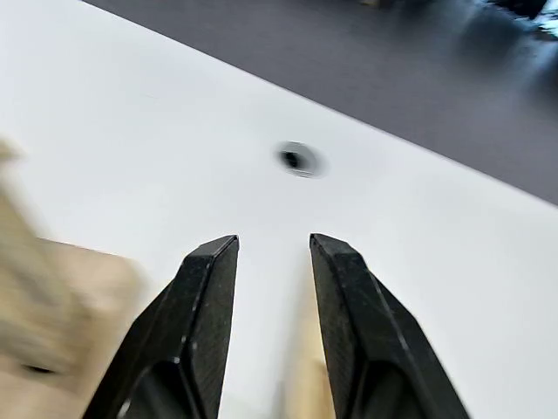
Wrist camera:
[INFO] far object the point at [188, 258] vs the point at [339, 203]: point at [339, 203]
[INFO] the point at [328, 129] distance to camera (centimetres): 34.9
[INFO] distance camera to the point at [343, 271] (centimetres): 7.0
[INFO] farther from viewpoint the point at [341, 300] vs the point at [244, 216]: point at [244, 216]
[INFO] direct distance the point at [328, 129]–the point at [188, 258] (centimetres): 32.1
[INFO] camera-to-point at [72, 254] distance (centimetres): 16.3
